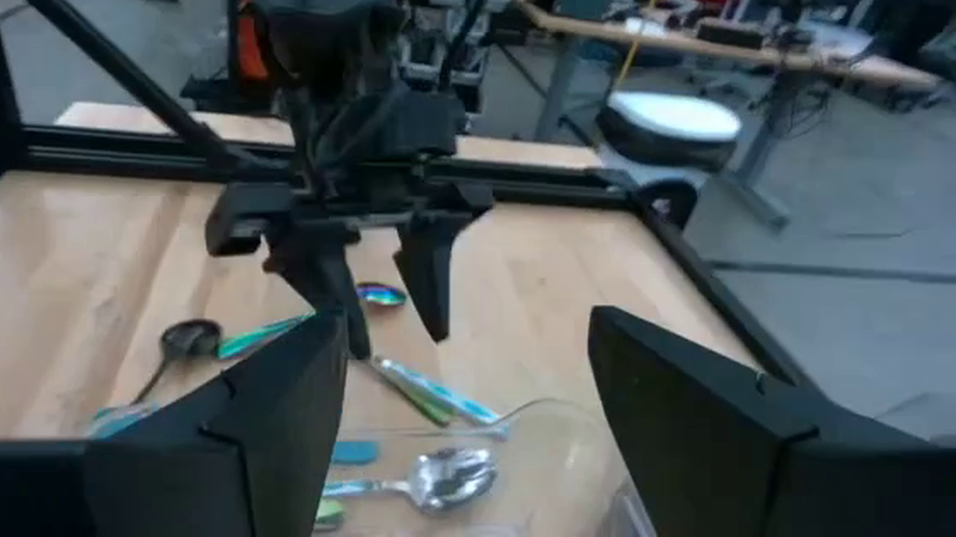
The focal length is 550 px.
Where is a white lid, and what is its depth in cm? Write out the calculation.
Pixel: (685, 118)
Edge pixels: (610, 108), (740, 124)
Size in pixels = √((740 - 610)² + (124 - 108)²) = 131 px
Actual size ≈ 45.8 cm
Depth = focal length · actual size / size in pixels = 550 · 45.8 / 131 = 192.3 cm
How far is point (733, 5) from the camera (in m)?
3.706
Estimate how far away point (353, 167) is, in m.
0.315
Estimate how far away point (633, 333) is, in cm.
9.0
